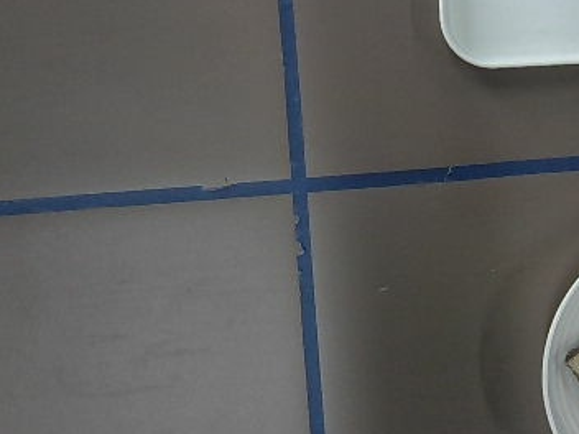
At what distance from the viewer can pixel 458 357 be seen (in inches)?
20.17

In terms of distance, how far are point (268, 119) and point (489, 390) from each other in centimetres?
23.7

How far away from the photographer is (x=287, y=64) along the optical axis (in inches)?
19.92

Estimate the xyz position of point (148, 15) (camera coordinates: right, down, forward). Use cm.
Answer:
(-9.2, -13.2, 50.9)

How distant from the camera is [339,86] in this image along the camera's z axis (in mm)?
505

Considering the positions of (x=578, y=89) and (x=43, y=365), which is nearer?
(x=578, y=89)

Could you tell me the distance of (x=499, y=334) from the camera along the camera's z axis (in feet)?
1.672

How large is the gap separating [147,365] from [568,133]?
32.3cm

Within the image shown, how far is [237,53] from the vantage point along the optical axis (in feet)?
1.665

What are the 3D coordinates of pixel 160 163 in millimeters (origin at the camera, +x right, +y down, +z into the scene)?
(-85, -36, 515)

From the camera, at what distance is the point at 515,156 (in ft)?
1.645

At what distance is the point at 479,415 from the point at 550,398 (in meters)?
0.052

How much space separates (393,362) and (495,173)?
14.6 cm

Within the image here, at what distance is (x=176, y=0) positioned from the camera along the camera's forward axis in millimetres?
507

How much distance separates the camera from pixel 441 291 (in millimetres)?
510

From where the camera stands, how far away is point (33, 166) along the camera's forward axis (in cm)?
52.0

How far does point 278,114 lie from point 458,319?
184 mm

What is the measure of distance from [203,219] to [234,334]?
0.263ft

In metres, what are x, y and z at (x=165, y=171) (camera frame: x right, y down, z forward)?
(-0.082, -0.030, 0.515)
